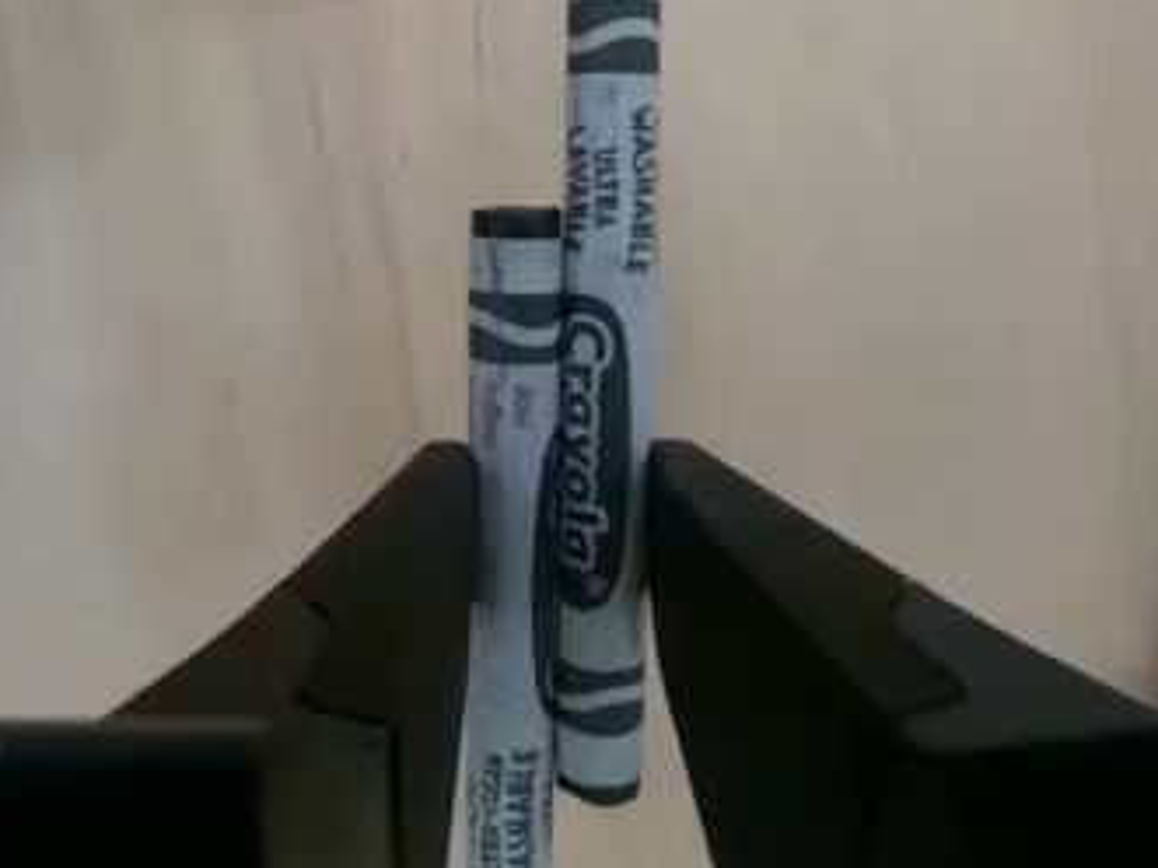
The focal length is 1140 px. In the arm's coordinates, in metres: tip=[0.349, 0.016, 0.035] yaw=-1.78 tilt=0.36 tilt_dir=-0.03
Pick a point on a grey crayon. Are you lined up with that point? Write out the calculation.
Grey crayon: at (596, 316)
Spot straight below the gripper: (574, 480)
Offset right in the picture ≈ 0.002 m
Offset up in the picture ≈ 0.017 m
Picture right, in the arm's axes = (cos(yaw), sin(yaw)) = (cos(-1.78), sin(-1.78)) = (-0.208, -0.978)
Picture up, in the arm's axes = (-sin(yaw), cos(yaw)) = (0.978, -0.208)
Move = offset right * picture right + offset up * picture up = 0.002 * (-0.208, -0.978) + 0.017 * (0.978, -0.208) = (0.016, -0.005) m
New position = tip + move = (0.349, 0.016) + (0.016, -0.005) = (0.365, 0.011) m
Distance to move = sqrt(0.016^2 + (-0.005)^2) = 0.017 m
Lined up (within 0.02 m)? 0.017 < 0.02, so yes
